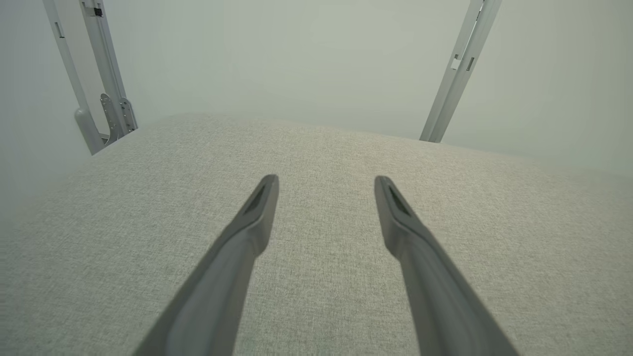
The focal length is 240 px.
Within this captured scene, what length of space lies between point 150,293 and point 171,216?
0.077 m

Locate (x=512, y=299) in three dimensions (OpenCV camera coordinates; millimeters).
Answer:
(166, 113, 197)

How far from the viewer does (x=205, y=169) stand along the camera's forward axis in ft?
0.970

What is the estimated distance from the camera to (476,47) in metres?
0.625

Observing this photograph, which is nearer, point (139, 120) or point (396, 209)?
point (396, 209)

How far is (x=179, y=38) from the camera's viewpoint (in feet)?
2.205

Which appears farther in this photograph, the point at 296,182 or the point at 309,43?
the point at 309,43

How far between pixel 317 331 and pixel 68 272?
198 mm

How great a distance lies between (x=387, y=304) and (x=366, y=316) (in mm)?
20

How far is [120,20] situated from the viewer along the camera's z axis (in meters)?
0.655

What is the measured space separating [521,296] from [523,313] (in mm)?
16

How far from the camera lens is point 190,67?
717 mm

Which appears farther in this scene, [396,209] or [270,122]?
[270,122]

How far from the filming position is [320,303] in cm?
18.0

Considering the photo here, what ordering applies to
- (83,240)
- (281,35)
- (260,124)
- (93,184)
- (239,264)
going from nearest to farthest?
1. (239,264)
2. (83,240)
3. (93,184)
4. (260,124)
5. (281,35)

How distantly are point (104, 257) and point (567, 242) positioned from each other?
46.5 cm

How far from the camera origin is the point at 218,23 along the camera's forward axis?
2.110 ft

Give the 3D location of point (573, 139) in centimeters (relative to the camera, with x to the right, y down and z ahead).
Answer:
(80.7, -8.8, 72.3)

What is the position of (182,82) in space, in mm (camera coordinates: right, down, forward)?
(-428, -270, 743)

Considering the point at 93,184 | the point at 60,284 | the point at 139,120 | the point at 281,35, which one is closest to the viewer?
the point at 60,284

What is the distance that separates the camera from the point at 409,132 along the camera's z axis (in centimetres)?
76.1

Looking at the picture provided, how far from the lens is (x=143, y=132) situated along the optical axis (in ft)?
1.255

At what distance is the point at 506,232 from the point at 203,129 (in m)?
0.442
